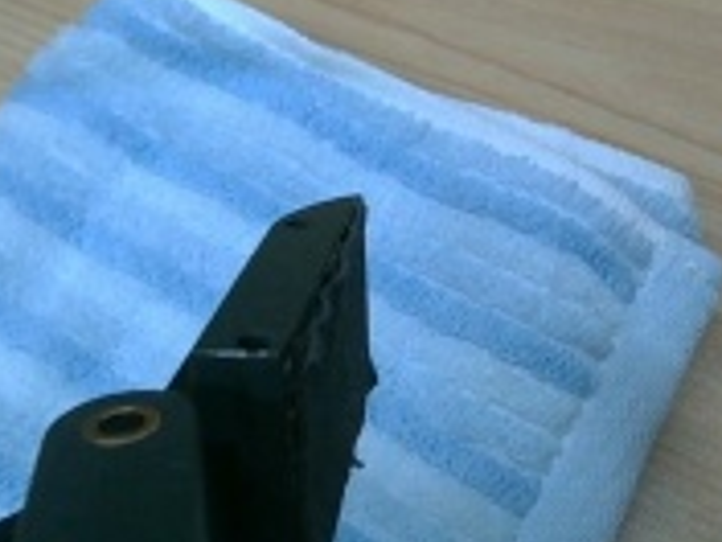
[INFO] sensor-to-point (506, 219) distance (inches): 5.4
[INFO] sensor-to-point (473, 277) distance (inches): 5.4
[INFO] sensor-to-point (38, 84) distance (inches): 6.7
[INFO] sensor-to-point (633, 34) distance (inches): 7.0
[INFO] sensor-to-point (650, 502) distance (inches): 5.3
[INFO] sensor-to-point (178, 219) distance (inches): 6.1
[INFO] sensor-to-point (539, 88) distance (inches): 6.9
[INFO] estimated 3D distance, point (178, 219) to point (539, 88) (inches): 3.0
